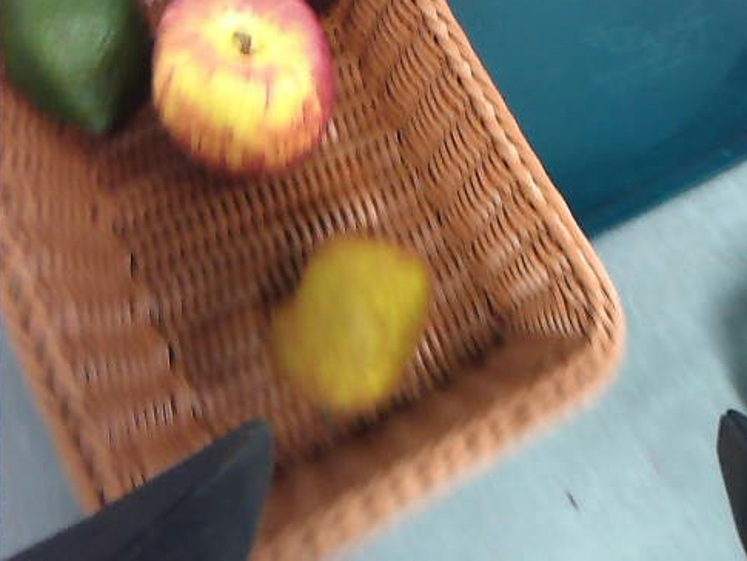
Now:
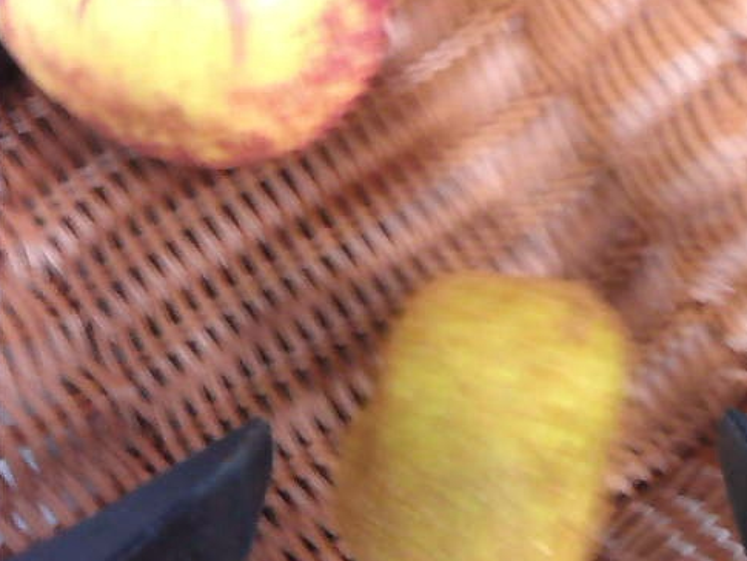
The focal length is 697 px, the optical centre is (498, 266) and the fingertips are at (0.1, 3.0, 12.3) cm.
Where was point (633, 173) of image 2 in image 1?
[454, 212]
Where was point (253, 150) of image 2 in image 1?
[256, 163]
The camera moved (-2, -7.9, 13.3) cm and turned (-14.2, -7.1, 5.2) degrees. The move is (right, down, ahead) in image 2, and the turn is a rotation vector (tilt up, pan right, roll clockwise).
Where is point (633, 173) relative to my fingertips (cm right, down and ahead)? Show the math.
Same point in image 1: (454, 212)
Lens distortion: small
With the camera's turn undone = (454, 212) rotated by (14.2, 7.1, -5.2) degrees = (528, 32)
Parallax in y = 32 - 173 = -141 px
Pixels from centre = 32 - 266 = -234 px
Depth = (focal length * move down - pixels from centre * move ahead) / parallax = (697 * (-7.9) - (-234) * 13.3) / (-141) = (-5506.3 - (-3112.2)) / (-141) = -2394.1 / (-141) = 17.0 cm
Right of the camera = (x - centre x) * depth / focal length = (633 - 498) * 17.0 / 697 = 3.3 cm
Down from the camera = (y - centre y) * depth / focal length = (173 - 266) * 17.0 / 697 = -2.3 cm
Offset = (right, down, depth) - fingertips = (3.3, -2.3, 17.0) - (0.1, 3.0, 12.3) = (3.2, -5.3, 4.7) cm
Would closing now pinch that exact spot? no
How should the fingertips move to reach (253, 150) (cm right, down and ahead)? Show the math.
Same point in image 1: (256, 163)
Lens distortion: small
With the camera's turn undone = (256, 163) rotated by (14.2, 7.1, -5.2) degrees = (321, 3)
Parallax in y = 3 - 150 = -147 px
Pixels from centre = 3 - 266 = -263 px
Depth = (focal length * move down - pixels from centre * move ahead) / parallax = (697 * (-7.9) - (-263) * 13.3) / (-147) = (-5506.3 - (-3497.9)) / (-147) = -2008.4 / (-147) = 13.7 cm
Right of the camera = (x - centre x) * depth / focal length = (253 - 498) * 13.7 / 697 = -4.8 cm
Down from the camera = (y - centre y) * depth / focal length = (150 - 266) * 13.7 / 697 = -2.3 cm
Offset = (right, down, depth) - fingertips = (-4.8, -2.3, 13.7) - (0.1, 3.0, 12.3) = (-4.9, -5.3, 1.4) cm
Would closing now pinch that exact spot? no
